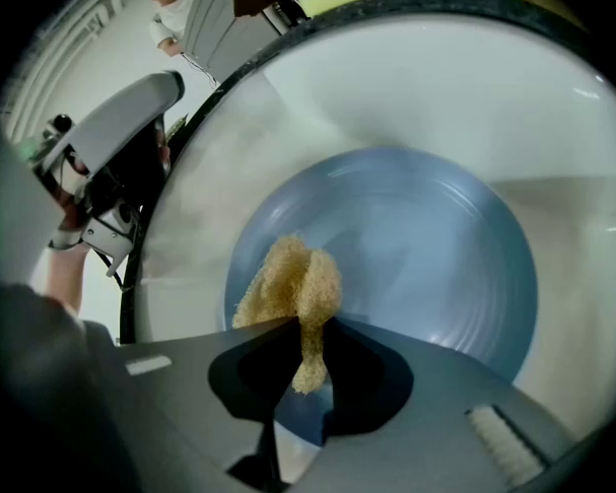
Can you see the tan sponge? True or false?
True.
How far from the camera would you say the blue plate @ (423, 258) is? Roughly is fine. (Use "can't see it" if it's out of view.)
It's roughly 12 cm from the lens.
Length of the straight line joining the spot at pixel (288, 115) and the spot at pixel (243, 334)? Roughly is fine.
approx 25 cm
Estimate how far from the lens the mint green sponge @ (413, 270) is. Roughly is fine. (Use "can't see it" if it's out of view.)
can't see it
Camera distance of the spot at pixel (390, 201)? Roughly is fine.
14 cm from the camera.
